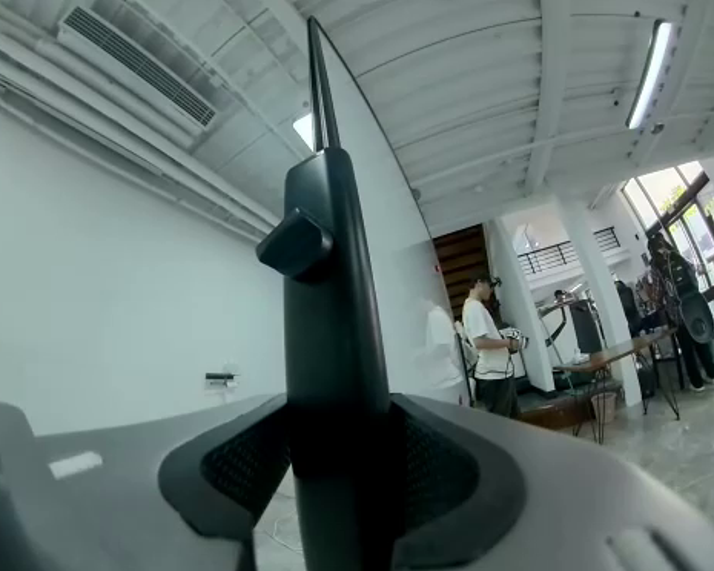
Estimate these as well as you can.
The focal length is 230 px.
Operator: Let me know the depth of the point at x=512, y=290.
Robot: Its depth is about 2.75 m.
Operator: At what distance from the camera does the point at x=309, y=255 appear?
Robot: The point at x=309, y=255 sits about 0.10 m away.
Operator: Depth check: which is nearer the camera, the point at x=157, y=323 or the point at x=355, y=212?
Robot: The point at x=355, y=212 sits closer.
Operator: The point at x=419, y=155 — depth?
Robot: Its depth is about 1.94 m.
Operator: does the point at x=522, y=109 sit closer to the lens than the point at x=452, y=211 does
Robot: Yes.
